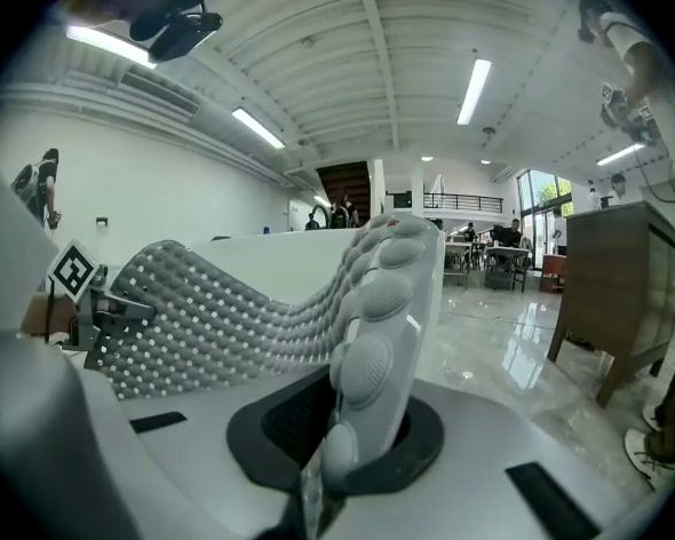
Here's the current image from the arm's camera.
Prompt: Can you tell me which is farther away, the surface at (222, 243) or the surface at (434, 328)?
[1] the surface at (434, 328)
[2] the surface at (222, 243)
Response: 2

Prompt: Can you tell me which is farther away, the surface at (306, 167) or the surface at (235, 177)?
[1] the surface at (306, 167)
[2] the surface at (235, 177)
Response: 1

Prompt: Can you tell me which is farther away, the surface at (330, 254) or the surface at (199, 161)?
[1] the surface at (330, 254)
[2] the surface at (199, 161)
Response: 2

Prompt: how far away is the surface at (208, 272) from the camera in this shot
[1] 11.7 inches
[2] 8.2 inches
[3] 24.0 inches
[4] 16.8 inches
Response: 1

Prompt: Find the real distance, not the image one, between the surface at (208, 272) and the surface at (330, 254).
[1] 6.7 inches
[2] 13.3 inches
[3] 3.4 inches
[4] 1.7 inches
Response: 2

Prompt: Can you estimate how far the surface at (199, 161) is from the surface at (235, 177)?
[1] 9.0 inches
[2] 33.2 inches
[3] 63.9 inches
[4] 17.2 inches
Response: 2

